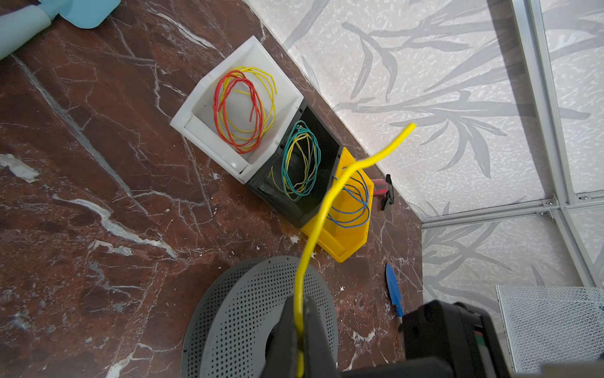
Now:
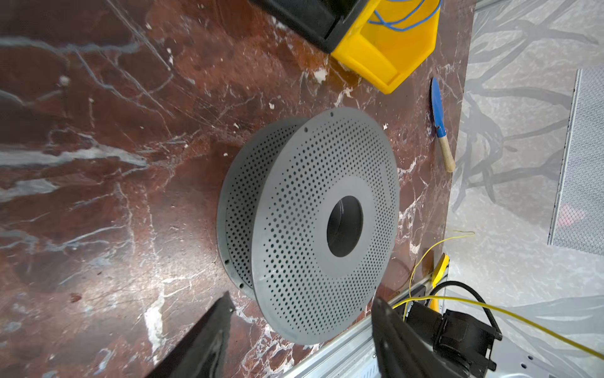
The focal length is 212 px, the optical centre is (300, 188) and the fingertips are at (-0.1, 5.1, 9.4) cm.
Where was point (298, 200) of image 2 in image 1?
[245, 315]
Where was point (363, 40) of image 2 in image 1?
[319, 227]
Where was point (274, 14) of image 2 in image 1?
[272, 205]
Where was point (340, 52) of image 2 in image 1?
[305, 229]
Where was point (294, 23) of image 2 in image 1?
[281, 211]
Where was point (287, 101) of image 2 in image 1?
[268, 248]
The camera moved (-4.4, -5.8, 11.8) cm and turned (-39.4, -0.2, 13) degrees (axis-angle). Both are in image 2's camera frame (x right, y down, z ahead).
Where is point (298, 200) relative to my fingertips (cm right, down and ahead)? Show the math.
In image 1: (245, 315)
Lens distortion: small, but non-square pixels can throw off triangulation
Estimated depth ≈ 15.6 cm
Right of the camera = (x − centre x) × depth ÷ focal length = (298 − 300) × 15.6 ÷ 212 = -0.1 cm
Down from the camera = (y − centre y) × depth ÷ focal length = (200 − 188) × 15.6 ÷ 212 = 0.9 cm
Offset = (right, down, depth) − fingertips = (-0.1, 0.9, 15.6) − (-0.1, 5.1, 9.4) = (0.0, -4.2, 6.2) cm
Would the fingertips close on that exact spot? no
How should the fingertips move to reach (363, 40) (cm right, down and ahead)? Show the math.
In image 1: (319, 227)
Lens distortion: small
Corrected for the turn = (319, 227) rotated by (39.4, 0.2, -13) degrees = (313, 65)
Parallax in x = 313 − 363 = -50 px
Pixels from centre = 313 − 300 = 13 px
Depth = (focal length × move right − pixels from centre × move ahead) ÷ parallax = (212 × (-4.4) − 13 × 11.8) ÷ (-50) = (-932.8 − 153.4) ÷ (-50) = -1086.2 ÷ (-50) = 21.7 cm
Right of the camera ≈ 6.5 cm
Down from the camera ≈ -14.1 cm
Offset = (right, down, depth) − fingertips = (6.5, -14.1, 21.7) − (-0.1, 5.1, 9.4) = (6.6, -19.2, 12.3) cm
Would the fingertips close on that exact spot? no
